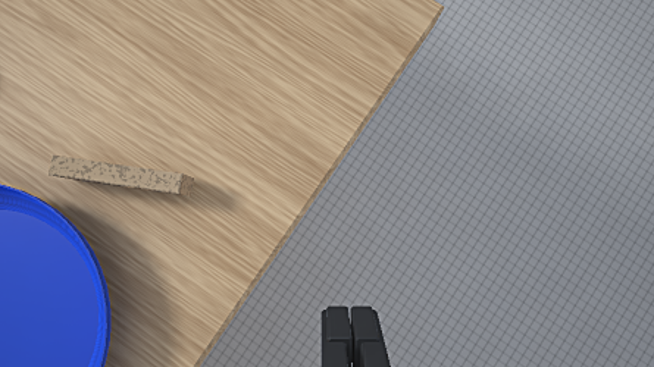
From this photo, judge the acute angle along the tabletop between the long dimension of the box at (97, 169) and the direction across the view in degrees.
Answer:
8 degrees
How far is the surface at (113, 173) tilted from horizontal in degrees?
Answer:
0 degrees
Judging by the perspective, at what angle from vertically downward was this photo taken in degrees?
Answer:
7 degrees
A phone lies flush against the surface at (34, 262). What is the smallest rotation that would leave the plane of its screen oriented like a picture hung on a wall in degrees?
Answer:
90 degrees
